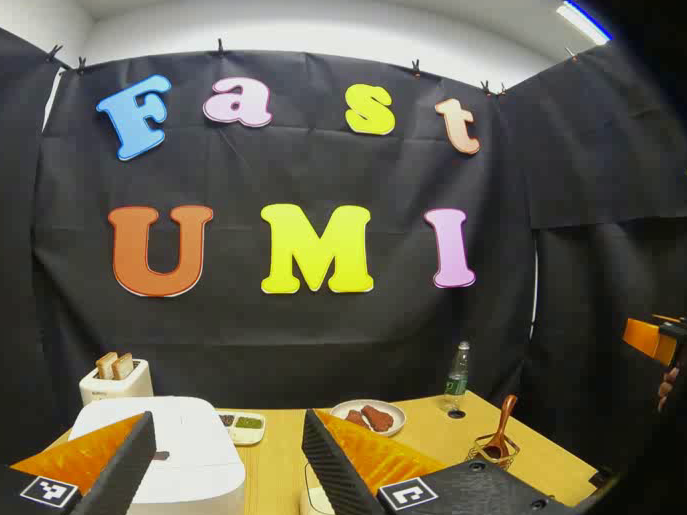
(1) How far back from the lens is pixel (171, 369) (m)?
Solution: about 0.763 m
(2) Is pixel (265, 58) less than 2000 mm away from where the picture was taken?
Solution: yes
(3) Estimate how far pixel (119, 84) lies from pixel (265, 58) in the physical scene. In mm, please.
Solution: about 545 mm
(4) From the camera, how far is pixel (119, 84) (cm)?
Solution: about 76.9 cm
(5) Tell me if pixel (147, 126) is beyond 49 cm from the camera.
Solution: yes
